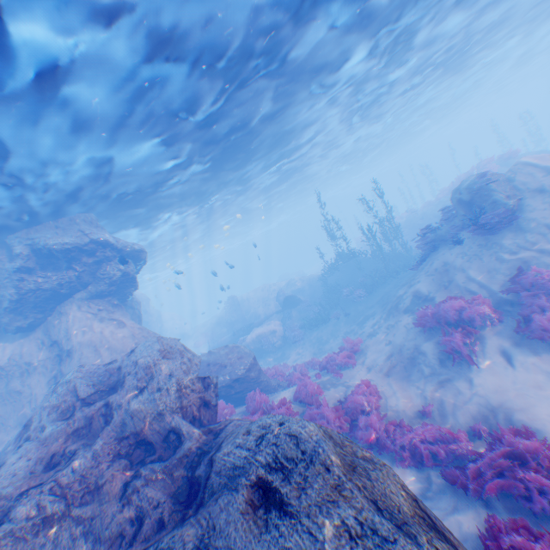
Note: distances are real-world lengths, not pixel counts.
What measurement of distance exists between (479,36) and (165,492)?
99.3 ft

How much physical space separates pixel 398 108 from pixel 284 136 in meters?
15.1

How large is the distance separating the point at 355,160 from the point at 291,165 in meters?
19.2

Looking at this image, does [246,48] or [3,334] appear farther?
[3,334]

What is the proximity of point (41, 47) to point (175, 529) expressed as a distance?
10.3 m

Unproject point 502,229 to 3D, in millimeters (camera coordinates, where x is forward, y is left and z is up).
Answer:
(11234, -9286, 1878)

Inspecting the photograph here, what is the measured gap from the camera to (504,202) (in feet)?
38.0

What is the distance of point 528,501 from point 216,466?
17.4 feet

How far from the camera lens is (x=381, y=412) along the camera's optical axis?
896 cm

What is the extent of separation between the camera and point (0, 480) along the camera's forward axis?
587cm

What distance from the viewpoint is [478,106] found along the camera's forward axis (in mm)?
53094

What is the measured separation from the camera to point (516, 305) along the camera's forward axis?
9250 millimetres

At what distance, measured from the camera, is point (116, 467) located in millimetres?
5945

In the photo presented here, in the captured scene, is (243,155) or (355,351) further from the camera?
(243,155)

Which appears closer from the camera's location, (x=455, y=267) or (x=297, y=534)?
(x=297, y=534)

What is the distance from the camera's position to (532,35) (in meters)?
25.7

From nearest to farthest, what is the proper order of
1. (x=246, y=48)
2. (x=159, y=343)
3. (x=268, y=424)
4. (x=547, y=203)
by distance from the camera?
(x=268, y=424), (x=159, y=343), (x=246, y=48), (x=547, y=203)

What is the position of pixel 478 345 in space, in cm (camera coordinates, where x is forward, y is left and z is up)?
(896, -662, -228)

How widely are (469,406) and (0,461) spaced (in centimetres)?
1302

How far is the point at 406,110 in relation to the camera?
93.7 ft

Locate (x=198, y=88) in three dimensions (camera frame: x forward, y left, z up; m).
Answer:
(10.36, 2.87, 7.04)

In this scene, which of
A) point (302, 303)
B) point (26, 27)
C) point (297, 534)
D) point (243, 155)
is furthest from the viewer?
point (302, 303)

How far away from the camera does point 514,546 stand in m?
4.01
